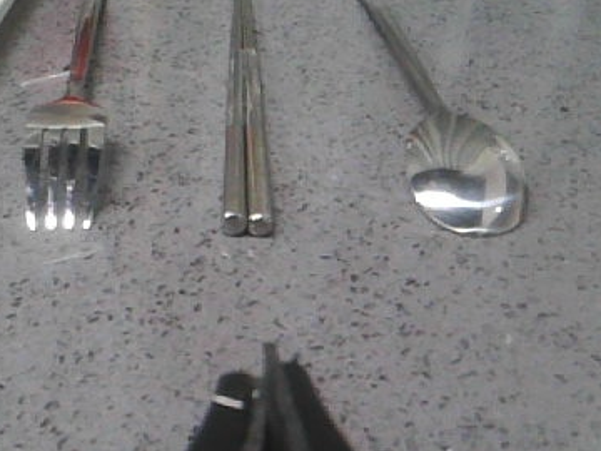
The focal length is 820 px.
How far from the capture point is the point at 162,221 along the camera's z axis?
23.0 cm

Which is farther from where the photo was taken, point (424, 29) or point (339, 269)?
point (424, 29)

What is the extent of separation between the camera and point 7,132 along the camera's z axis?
261 mm

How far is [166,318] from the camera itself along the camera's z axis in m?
0.199

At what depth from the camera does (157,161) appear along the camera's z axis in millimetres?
255

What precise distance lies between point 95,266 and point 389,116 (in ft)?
0.415

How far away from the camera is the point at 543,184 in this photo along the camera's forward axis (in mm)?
264

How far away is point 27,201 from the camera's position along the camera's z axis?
0.753 ft

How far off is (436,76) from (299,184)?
9.9cm

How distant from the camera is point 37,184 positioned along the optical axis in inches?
9.18

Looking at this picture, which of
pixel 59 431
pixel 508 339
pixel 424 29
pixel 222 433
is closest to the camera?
pixel 222 433

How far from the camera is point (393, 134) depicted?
28.1 cm

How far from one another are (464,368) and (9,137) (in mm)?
158

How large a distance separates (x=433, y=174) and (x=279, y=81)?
0.078m

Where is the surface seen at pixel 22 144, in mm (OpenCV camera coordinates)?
(-88, -26, 256)

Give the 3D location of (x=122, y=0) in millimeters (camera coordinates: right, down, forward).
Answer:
(-78, -99, 358)

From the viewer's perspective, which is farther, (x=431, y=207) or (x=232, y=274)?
(x=431, y=207)
